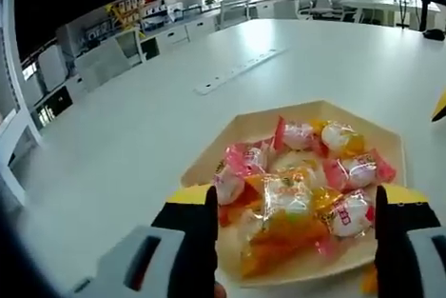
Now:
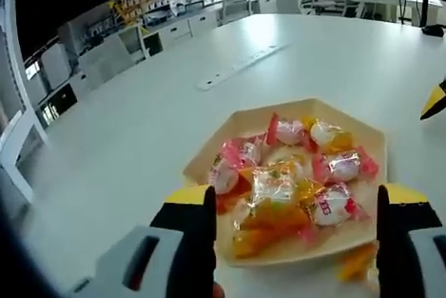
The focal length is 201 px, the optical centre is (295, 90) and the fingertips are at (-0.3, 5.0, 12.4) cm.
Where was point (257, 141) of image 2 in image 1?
[263, 146]
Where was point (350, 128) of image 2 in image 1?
[362, 130]
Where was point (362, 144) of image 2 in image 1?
[376, 147]
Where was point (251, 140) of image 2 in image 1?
[257, 145]
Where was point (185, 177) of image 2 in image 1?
[184, 185]
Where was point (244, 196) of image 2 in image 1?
[252, 207]
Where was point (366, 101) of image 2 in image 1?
[367, 105]
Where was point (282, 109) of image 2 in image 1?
[288, 112]
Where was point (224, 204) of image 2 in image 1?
[228, 215]
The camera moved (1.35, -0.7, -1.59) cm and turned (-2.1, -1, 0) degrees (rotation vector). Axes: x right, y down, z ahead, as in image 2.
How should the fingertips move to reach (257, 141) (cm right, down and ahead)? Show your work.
Same point in image 1: (263, 146)
Lens distortion: small
Corrected for the turn = (263, 146) rotated by (2.1, 1, 0) degrees = (267, 138)
Disparity in x = 267 - 257 = 10 px
Pixels from centre = 267 - 295 = -28 px
Depth = (focal length * move right - pixels from centre * move ahead) / disparity = (201 * 1.35 - (-28) * (-1.59)) / 10 = (271.35 - 44.52) / 10 = 226.83 / 10 = 22.7 cm
Right of the camera ≈ -4.5 cm
Down from the camera ≈ 5.9 cm
Offset = (right, down, depth) - fingertips = (-4.5, 5.9, 22.7) - (-0.3, 5.0, 12.4) = (-4.2, 0.9, 10.3) cm
Would closing now pinch that exact spot? no
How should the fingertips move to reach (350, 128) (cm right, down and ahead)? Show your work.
Same point in image 1: (362, 130)
Lens distortion: too large to triangulate
Depth by eye ≈ 22.8 cm
Right of the camera ≈ 6.4 cm
Down from the camera ≈ 4.4 cm
Offset = (right, down, depth) - fingertips = (6.4, 4.4, 22.8) - (-0.3, 5.0, 12.4) = (6.7, -0.6, 10.4) cm
Would closing now pinch that exact spot? no
